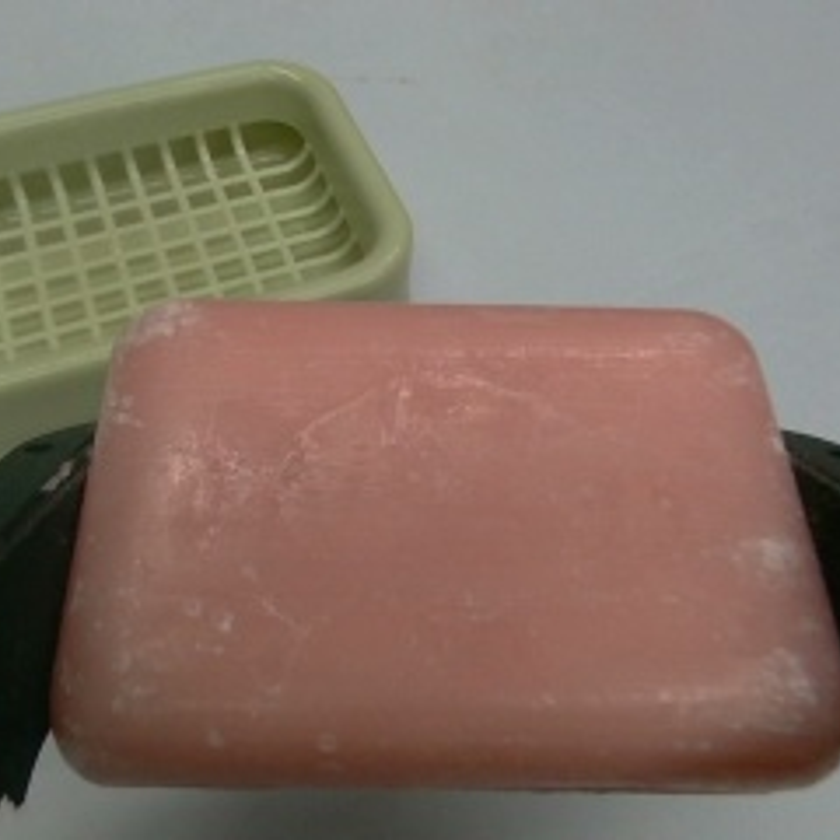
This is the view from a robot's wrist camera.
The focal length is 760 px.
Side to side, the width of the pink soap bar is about 1.7 inches.
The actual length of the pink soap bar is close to 2.6 inches.
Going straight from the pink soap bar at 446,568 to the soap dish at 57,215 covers 6.8 inches.
